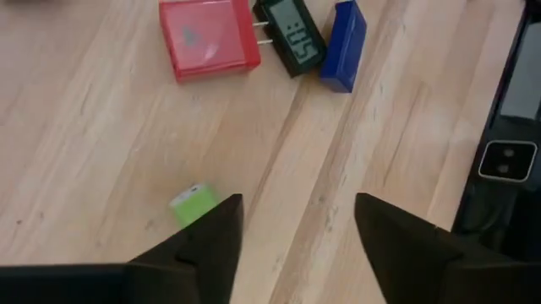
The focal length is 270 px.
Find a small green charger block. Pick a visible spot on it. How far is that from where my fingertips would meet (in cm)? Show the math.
Where the fingertips would meet: pixel (298, 202), depth ≈ 11.0 cm
Small green charger block: pixel (196, 201), depth ≈ 16.9 cm
Forward = object depth - fingertip depth = 16.9 - 11.0 = 5.9 cm
Right of the fingertips ≈ -5.7 cm
Down from the fingertips ≈ 1.0 cm
Distance = √(forward² + right² + down²) = √(5.9² + (-5.7)² + 1.0²) = 8.3 cm
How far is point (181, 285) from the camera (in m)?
0.052
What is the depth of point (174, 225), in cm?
19.0
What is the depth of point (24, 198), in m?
0.158
